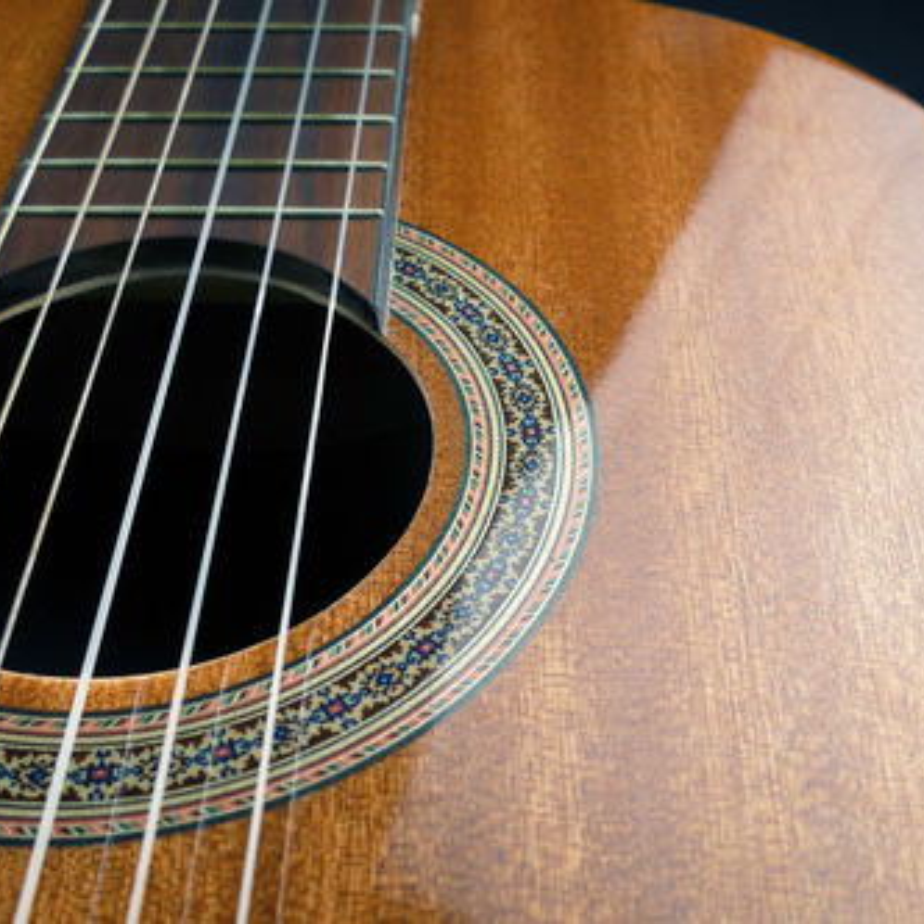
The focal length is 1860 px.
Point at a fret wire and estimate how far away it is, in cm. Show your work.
Location: (198, 212)
Edges: (18, 212), (382, 212)
Apparent size = 382 - 18 = 364 px
True size: about 5.4 cm
Depth = focal length * true size / apparent size = 1860 * 5.4 / 364 = 27.6 cm
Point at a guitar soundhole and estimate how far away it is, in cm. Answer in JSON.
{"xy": [173, 482], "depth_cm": 28.6}
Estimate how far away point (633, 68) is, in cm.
31.6
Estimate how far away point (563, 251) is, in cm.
27.9
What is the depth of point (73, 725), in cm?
21.9
